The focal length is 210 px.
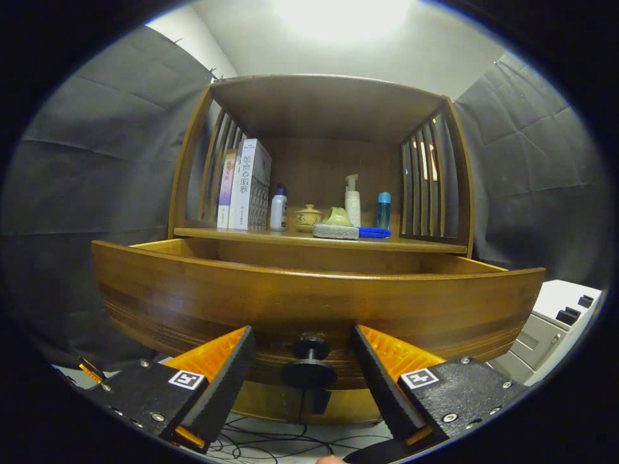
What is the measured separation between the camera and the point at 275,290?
0.451 feet

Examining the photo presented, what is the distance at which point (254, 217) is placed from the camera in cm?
49.9

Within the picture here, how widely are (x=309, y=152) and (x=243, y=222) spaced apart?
384 millimetres

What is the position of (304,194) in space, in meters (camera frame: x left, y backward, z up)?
(0.015, -0.666, 0.139)

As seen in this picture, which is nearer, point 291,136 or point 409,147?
point 409,147

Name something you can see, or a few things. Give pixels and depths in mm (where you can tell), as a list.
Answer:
- counter (245, 235): 315 mm
- lidded pot (309, 218): 537 mm
- translucent blue bottle (384, 210): 560 mm
- dark drawer knob (309, 368): 99 mm
- blue brush (373, 233)
- warm brown wood-grain drawer (311, 303): 137 mm

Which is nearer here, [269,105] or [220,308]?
[220,308]

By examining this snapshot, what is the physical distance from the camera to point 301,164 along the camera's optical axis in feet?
2.188

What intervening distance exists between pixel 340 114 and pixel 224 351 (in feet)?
2.008

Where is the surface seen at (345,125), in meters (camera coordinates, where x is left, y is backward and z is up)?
(-0.109, -0.556, 0.367)

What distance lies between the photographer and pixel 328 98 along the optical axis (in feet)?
1.352

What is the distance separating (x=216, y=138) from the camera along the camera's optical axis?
16.75 inches

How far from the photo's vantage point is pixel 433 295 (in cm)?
13.5

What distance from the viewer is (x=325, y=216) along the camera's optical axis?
0.664m

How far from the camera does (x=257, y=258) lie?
44.0cm

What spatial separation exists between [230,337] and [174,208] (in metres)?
0.303

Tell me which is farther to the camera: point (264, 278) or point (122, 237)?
point (122, 237)

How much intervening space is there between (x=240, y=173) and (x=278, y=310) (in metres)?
0.403
